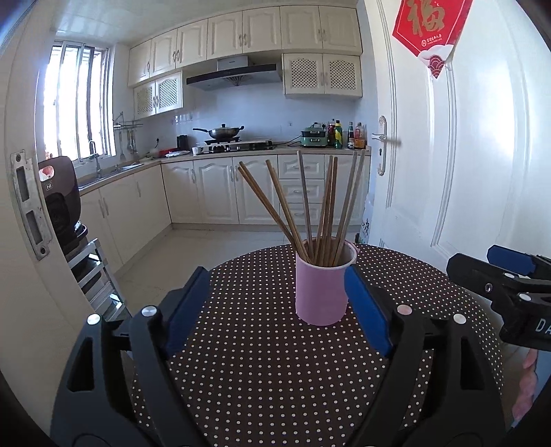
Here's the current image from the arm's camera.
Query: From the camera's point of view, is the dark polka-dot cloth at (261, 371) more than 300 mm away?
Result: Nope
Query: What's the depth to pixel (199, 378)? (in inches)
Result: Approximately 8 in
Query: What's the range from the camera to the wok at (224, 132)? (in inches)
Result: Approximately 77 in
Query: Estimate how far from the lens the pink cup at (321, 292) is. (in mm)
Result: Approximately 249 mm
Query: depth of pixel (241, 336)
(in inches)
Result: Approximately 10 in
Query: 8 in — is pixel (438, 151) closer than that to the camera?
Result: Nope
